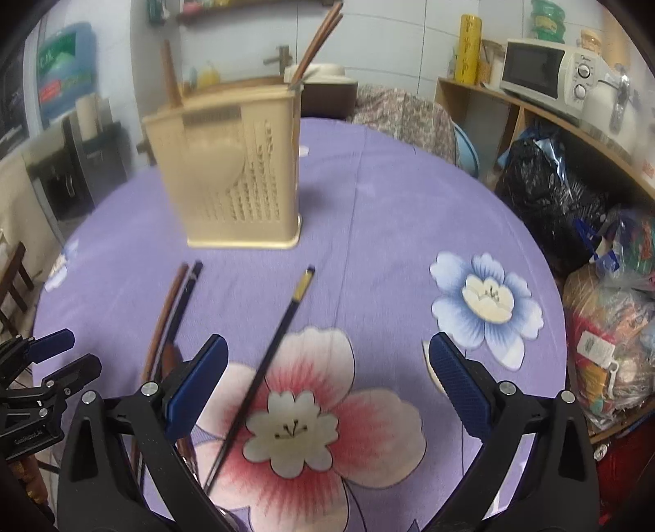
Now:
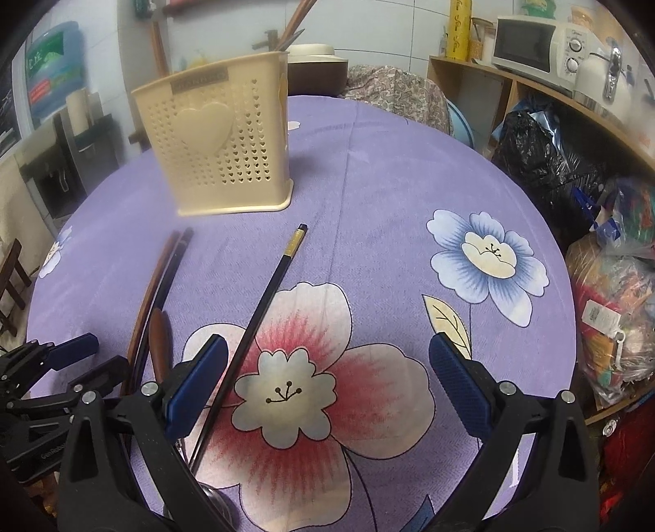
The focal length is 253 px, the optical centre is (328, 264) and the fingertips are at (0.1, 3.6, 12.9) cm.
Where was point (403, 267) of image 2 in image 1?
[405, 313]
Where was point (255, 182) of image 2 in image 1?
[265, 221]
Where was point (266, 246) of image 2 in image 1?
[274, 286]
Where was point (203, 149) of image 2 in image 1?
[214, 185]
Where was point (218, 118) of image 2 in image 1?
[229, 156]
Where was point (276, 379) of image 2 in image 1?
[284, 417]
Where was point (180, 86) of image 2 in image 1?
[192, 120]
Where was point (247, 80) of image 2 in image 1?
[260, 121]
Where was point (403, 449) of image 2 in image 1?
[396, 480]
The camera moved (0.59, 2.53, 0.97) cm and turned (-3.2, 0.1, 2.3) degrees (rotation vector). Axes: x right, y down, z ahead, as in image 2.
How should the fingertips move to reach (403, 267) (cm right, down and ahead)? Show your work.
Match in image 1: (405, 313)
Lens distortion: too large to triangulate
Estimated depth ≈ 19.8 cm
Right of the camera ≈ 6.1 cm
Down from the camera ≈ 0.3 cm
Offset = (right, down, depth) - fingertips = (6.1, 0.3, 19.8) - (0.1, 3.6, 12.9) = (6.0, -3.3, 6.9) cm
Between the fingers? no
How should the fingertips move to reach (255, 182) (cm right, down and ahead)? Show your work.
Match in image 1: (265, 221)
Lens distortion: too large to triangulate
Estimated depth ≈ 22.3 cm
Right of the camera ≈ -6.9 cm
Down from the camera ≈ -7.7 cm
Offset = (right, down, depth) - fingertips = (-6.9, -7.7, 22.3) - (0.1, 3.6, 12.9) = (-7.0, -11.3, 9.4) cm
Between the fingers? no
